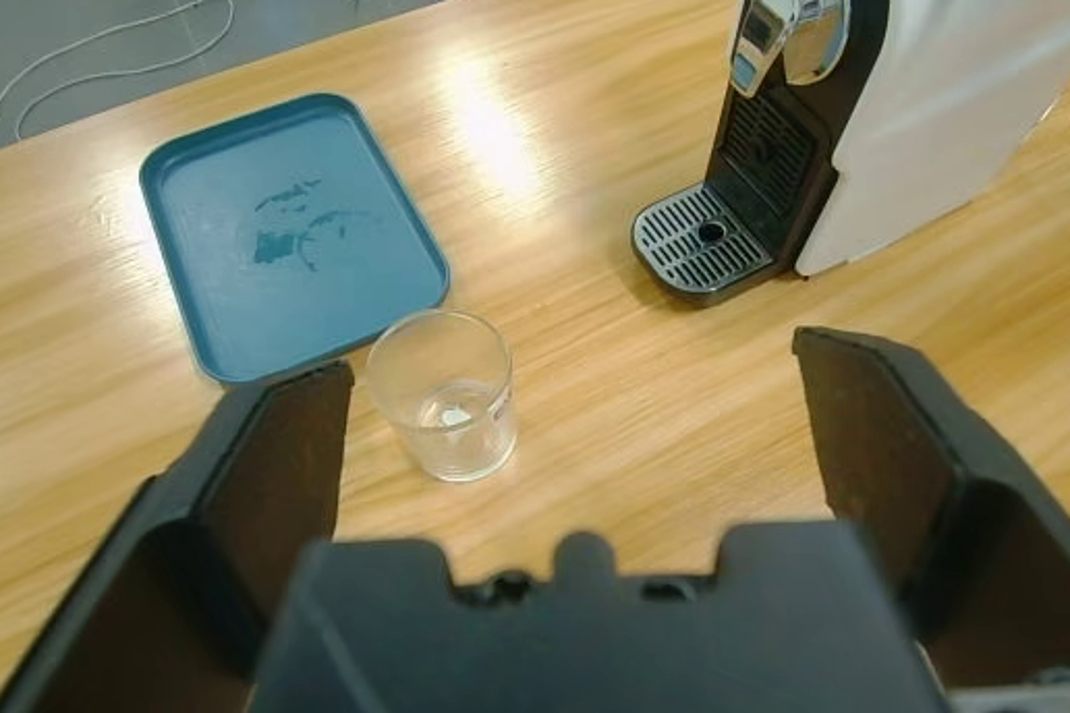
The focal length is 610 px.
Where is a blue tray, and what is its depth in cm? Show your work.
Pixel: (287, 235)
Edge pixels: (168, 276), (408, 195)
Apparent size = sqrt((408 - 168)^2 + (276 - 195)^2) = 253 px
Physical size: about 17.4 cm
Depth = focal length * physical size / apparent size = 610 * 17.4 / 253 = 42.0 cm
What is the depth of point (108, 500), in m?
0.361
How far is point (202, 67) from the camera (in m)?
1.642
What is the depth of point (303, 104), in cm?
49.3
